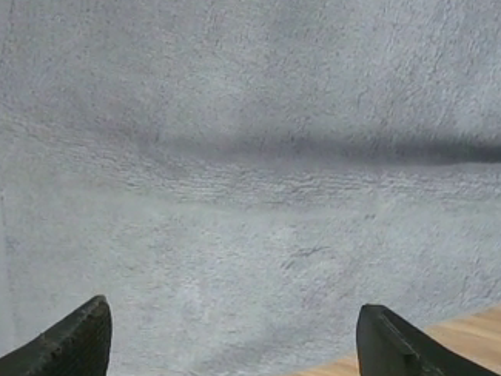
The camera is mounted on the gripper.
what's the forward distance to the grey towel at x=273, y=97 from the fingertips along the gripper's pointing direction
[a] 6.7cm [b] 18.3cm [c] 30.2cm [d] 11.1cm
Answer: d
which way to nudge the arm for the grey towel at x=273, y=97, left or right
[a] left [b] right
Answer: b
